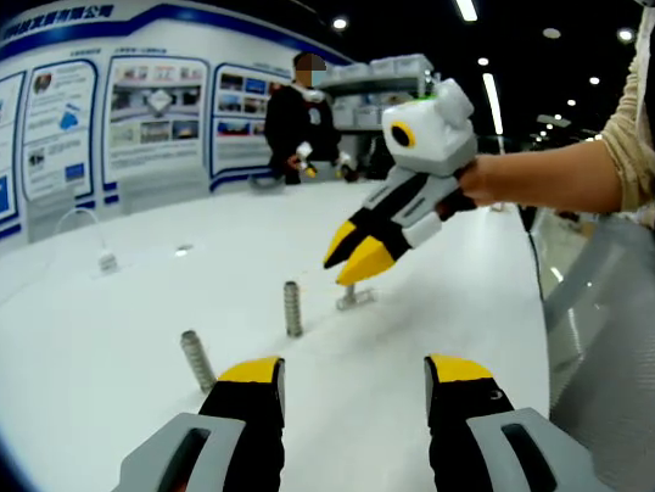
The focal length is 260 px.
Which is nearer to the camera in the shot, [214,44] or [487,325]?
[487,325]

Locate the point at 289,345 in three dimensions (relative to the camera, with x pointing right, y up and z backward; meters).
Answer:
(-0.037, -0.094, -0.230)

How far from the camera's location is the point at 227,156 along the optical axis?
7.172 ft

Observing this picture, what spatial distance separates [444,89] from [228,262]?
386mm

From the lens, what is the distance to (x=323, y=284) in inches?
13.70

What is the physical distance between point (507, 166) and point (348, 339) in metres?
0.238

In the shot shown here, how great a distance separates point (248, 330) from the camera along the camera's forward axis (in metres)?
0.249

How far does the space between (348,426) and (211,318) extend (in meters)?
0.190

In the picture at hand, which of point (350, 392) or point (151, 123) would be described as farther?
point (151, 123)

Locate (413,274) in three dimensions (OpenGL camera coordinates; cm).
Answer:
(12.8, -4.4, -37.2)

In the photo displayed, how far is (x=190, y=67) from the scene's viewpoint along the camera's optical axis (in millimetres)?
1591

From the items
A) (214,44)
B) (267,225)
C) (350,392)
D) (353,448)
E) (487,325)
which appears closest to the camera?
(353,448)

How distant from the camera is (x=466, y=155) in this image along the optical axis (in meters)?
0.192

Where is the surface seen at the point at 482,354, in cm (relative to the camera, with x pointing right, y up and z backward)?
(14.6, -10.7, -19.9)

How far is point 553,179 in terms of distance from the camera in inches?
7.15

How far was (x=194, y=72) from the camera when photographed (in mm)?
1634

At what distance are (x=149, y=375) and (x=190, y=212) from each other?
27.99 inches

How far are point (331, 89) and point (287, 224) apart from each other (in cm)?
286.2

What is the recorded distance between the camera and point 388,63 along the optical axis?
2.148 metres

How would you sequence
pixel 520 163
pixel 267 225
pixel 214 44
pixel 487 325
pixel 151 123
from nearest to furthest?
pixel 520 163 < pixel 487 325 < pixel 267 225 < pixel 151 123 < pixel 214 44

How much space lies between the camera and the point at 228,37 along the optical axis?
1716mm

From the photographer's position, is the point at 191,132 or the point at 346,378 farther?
the point at 191,132

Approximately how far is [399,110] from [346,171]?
1491 mm
